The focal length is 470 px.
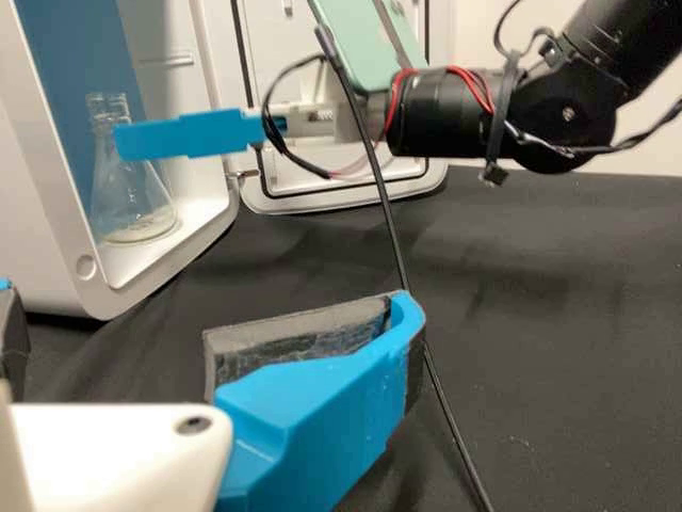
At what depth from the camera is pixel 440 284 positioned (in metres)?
0.394

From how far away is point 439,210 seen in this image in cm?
54.4

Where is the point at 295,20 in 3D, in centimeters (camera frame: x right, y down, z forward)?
(-4.4, -24.2, 49.3)

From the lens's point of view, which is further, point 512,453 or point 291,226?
point 291,226

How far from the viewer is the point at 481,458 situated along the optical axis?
0.238m

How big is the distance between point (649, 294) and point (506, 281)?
98 millimetres

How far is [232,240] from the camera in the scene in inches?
19.99

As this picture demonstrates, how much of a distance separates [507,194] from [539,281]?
0.680 feet

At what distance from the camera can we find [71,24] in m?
0.427

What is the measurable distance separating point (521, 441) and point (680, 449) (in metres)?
0.073

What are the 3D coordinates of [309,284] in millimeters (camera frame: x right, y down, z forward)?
(-25, 23, 408)

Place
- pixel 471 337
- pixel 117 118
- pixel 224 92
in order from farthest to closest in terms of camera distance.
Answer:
pixel 224 92 > pixel 117 118 > pixel 471 337

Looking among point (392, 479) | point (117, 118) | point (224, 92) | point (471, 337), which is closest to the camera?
point (392, 479)

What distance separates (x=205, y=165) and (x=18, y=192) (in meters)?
0.238

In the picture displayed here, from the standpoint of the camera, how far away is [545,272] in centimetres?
39.7

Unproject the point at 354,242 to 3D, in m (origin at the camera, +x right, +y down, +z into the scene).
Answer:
(0.016, -0.015, 0.481)

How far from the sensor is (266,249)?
482mm

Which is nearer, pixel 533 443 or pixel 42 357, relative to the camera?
pixel 533 443

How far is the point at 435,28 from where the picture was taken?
0.513m

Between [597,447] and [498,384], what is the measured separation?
0.059 metres

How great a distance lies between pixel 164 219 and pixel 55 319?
0.135 metres

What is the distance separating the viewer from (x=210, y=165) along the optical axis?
0.529 metres

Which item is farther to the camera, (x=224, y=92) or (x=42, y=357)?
(x=224, y=92)
